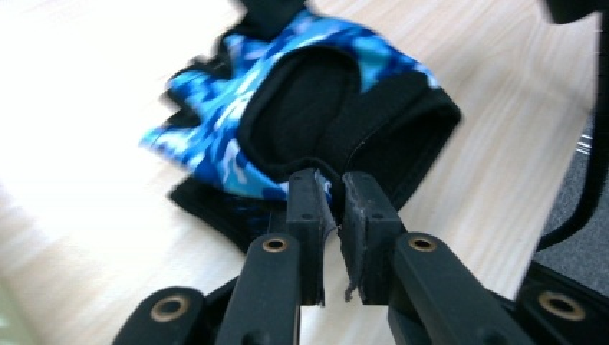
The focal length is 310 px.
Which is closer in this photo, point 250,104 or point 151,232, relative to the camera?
point 250,104

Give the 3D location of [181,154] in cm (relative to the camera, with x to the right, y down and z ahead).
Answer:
(-4.8, -0.7, 12.3)

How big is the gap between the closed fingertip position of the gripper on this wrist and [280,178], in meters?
0.019

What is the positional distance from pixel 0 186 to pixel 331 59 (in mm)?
205

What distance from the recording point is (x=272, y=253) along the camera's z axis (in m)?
0.065

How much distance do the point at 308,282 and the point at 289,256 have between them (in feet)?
0.048

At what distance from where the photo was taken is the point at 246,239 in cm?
14.1

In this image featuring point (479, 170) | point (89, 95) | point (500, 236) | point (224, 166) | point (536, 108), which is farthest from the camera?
point (89, 95)

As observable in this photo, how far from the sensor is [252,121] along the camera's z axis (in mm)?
118

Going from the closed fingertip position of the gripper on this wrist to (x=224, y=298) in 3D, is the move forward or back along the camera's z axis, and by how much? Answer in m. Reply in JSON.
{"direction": "back", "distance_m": 0.051}

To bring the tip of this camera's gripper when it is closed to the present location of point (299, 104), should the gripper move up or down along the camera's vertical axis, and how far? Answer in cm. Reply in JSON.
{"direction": "up", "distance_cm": 3.4}

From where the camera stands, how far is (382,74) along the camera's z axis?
132 millimetres

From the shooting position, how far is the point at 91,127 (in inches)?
8.16

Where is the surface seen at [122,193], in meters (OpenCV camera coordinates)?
(-0.103, 0.012, 0.175)

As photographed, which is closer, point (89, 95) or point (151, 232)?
point (151, 232)

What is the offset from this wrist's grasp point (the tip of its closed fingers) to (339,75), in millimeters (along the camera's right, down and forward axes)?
(4, -45, 8)

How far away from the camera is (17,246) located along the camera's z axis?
15.9 cm

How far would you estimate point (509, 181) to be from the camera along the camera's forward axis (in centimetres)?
16.6

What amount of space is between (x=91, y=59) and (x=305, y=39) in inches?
8.74

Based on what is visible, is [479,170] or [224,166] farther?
[479,170]

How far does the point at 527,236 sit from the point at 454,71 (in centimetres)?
12.7

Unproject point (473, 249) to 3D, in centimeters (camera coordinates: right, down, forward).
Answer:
(7.9, 3.6, 14.6)

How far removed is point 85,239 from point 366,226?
15.5cm

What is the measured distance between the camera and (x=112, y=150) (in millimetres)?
194

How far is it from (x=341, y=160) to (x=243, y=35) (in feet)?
0.252

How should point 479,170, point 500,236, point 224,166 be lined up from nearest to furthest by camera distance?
point 224,166, point 500,236, point 479,170

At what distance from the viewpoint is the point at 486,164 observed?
0.174 metres
